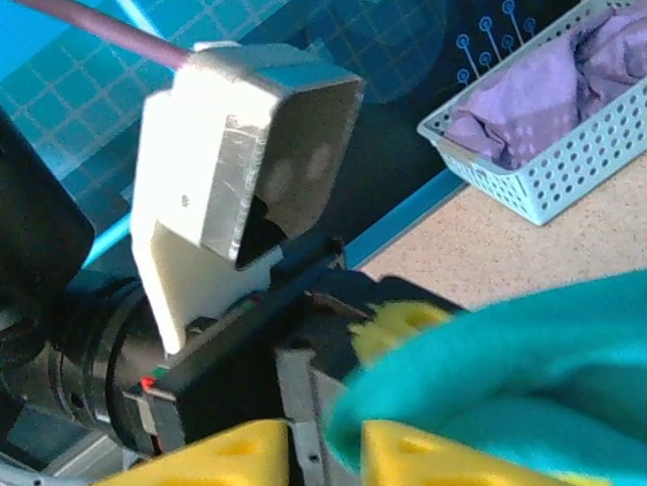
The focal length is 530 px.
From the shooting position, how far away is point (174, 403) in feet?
0.36

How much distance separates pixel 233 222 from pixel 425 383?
52mm

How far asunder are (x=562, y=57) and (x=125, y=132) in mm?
480

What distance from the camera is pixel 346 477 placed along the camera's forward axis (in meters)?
0.12

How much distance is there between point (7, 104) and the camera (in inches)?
21.19

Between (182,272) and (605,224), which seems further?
(605,224)

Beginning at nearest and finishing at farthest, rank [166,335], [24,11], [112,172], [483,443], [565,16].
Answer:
[483,443]
[166,335]
[24,11]
[112,172]
[565,16]

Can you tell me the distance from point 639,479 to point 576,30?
58.6cm

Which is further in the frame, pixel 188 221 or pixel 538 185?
pixel 538 185

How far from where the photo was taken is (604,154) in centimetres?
53.0

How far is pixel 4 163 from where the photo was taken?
145 mm

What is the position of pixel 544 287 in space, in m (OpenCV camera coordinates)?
(0.210, 0.042, 0.502)

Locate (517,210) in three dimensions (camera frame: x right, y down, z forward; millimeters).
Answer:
(211, -35, 576)

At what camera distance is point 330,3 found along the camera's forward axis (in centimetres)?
60.5

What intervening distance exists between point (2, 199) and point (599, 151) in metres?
0.54

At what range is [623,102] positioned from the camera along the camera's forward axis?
0.51 metres

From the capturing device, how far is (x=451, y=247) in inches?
24.02
